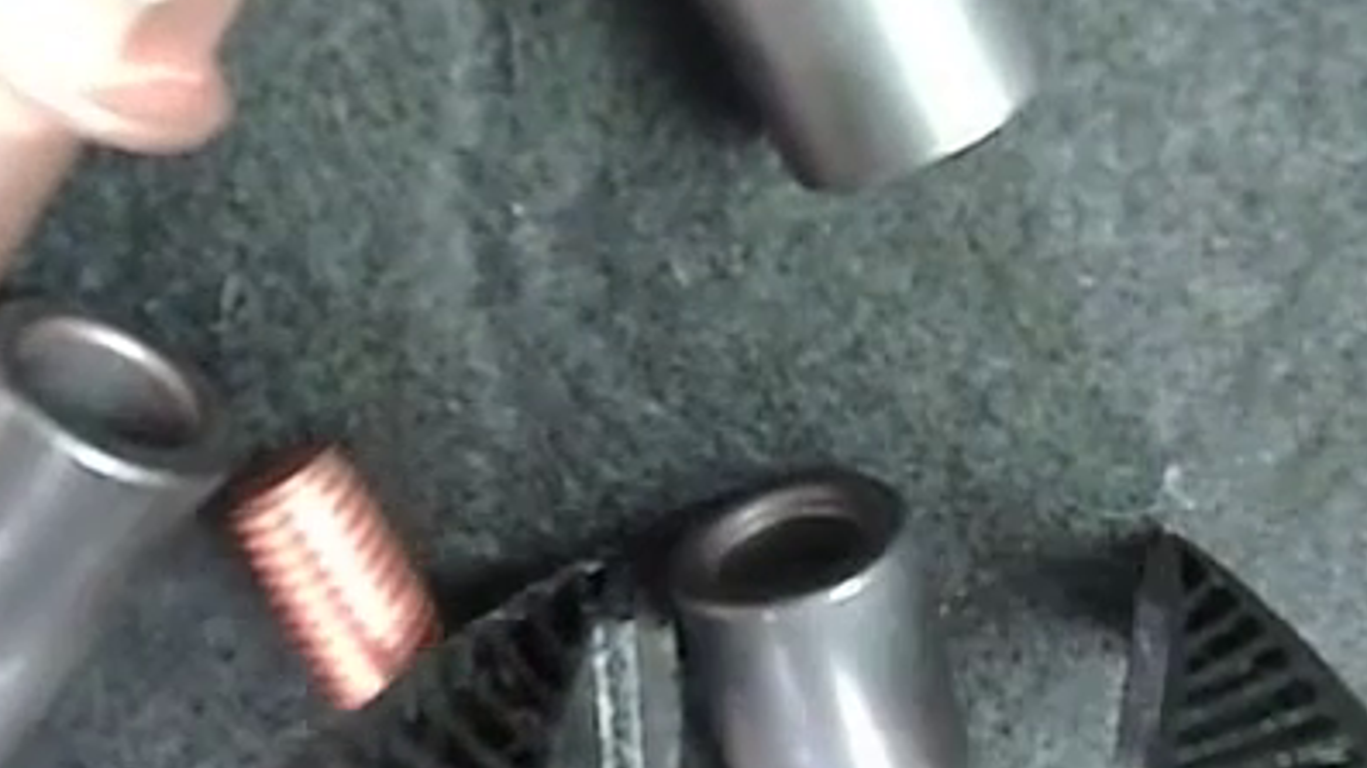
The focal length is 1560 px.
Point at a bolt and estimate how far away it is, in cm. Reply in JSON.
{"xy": [325, 569], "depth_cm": 11.8}
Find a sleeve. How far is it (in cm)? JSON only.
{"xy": [835, 728], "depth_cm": 12.5}
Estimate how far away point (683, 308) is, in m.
0.12
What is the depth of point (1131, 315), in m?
0.13
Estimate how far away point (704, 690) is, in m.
0.13
